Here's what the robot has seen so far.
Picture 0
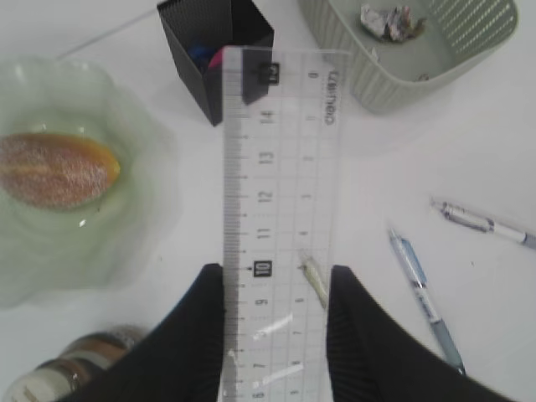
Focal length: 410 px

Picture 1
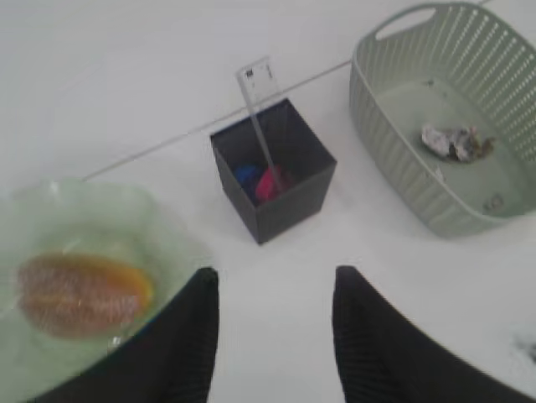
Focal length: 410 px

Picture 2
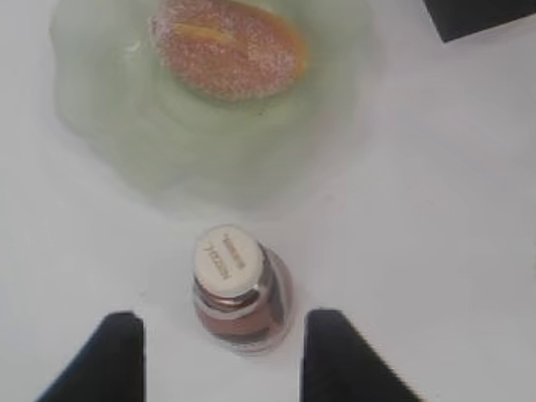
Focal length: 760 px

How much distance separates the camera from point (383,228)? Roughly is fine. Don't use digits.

Fifty-two centimetres.

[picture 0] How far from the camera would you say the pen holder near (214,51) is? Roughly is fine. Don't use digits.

Forty-two centimetres.

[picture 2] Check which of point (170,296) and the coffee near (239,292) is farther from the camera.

Point (170,296).

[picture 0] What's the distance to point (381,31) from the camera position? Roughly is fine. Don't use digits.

Forty-five centimetres.

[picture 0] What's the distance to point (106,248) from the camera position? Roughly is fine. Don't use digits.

Thirty-eight centimetres.

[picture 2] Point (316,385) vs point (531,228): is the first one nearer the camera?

Yes.

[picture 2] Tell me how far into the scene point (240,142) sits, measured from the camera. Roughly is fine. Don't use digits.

Fifty-three centimetres.

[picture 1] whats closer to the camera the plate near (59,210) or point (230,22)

The plate near (59,210).

